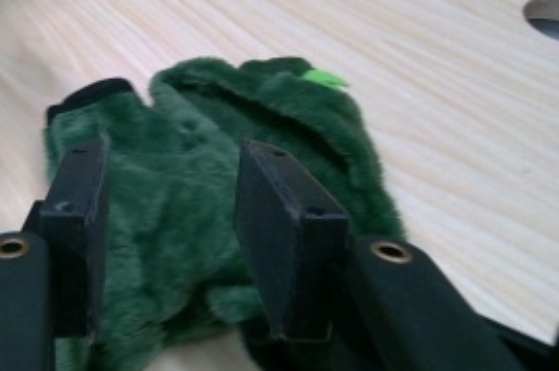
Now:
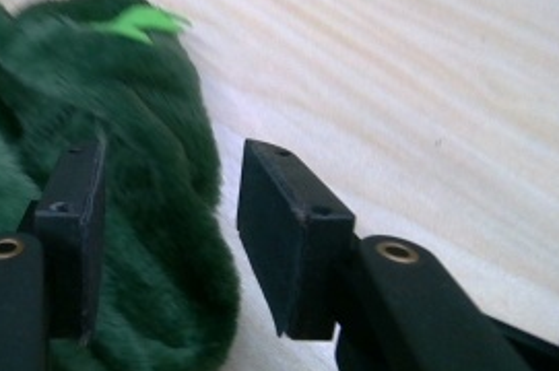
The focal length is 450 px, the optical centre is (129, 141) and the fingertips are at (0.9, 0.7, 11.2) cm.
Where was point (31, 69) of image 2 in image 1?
[276, 98]
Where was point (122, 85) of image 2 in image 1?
[332, 111]
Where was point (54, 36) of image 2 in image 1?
[284, 79]
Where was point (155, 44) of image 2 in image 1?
[340, 91]
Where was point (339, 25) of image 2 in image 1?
[443, 91]
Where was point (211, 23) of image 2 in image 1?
[350, 86]
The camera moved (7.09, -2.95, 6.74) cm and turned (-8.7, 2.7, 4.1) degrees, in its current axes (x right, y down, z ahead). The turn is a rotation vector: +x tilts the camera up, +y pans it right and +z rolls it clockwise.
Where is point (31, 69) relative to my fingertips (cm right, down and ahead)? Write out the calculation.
Same point in image 1: (276, 98)
Lens distortion: small
Corrected for the turn = (276, 98) rotated by (8.7, -2.7, -4.1) degrees = (251, 19)
Parallax in x = 251 - 31 = 220 px
Pixels from centre = 251 - 129 = 122 px
Depth = (focal length * move right - pixels from centre * move ahead) / parallax = (450 * 7.09 - 122 * 6.74) / 220 = (3190.5 - 822.28) / 220 = 2368.22 / 220 = 10.8 cm
Right of the camera = (x - centre x) * depth / focal length = (31 - 129) * 10.8 / 450 = -2.4 cm
Down from the camera = (y - centre y) * depth / focal length = (69 - 141) * 10.8 / 450 = -1.7 cm
From the fingertips = (right, down, depth) - fingertips = (-2.4, -1.7, 10.8) - (0.9, 0.7, 11.2) = (-3.3, -2.4, -0.4) cm
Between the fingers? no
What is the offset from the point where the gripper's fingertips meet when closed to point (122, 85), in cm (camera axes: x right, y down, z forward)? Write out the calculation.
Same point in image 1: (332, 111)
Lens distortion: small
Corrected for the turn = (332, 111) rotated by (8.7, -2.7, -4.1) degrees = (306, 29)
Parallax in x = 306 - 122 = 184 px
Pixels from centre = 306 - 129 = 177 px
Depth = (focal length * move right - pixels from centre * move ahead) / parallax = (450 * 7.09 - 177 * 6.74) / 184 = (3190.5 - 1192.98) / 184 = 1997.52 / 184 = 10.9 cm
Right of the camera = (x - centre x) * depth / focal length = (122 - 129) * 10.9 / 450 = -0.2 cm
Down from the camera = (y - centre y) * depth / focal length = (85 - 141) * 10.9 / 450 = -1.4 cm
From the fingertips = (right, down, depth) - fingertips = (-0.2, -1.4, 10.9) - (0.9, 0.7, 11.2) = (-1.1, -2.1, -0.3) cm
Between the fingers? no
